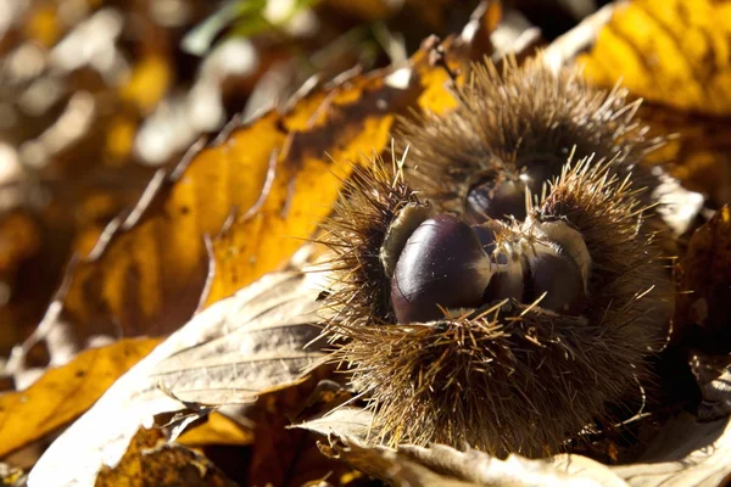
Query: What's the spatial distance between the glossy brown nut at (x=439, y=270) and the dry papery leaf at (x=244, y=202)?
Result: 119 mm
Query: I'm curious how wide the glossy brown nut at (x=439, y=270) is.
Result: 22 mm
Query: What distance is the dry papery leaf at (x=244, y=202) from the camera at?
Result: 342 mm
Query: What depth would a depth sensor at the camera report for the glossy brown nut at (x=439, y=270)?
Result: 234 mm
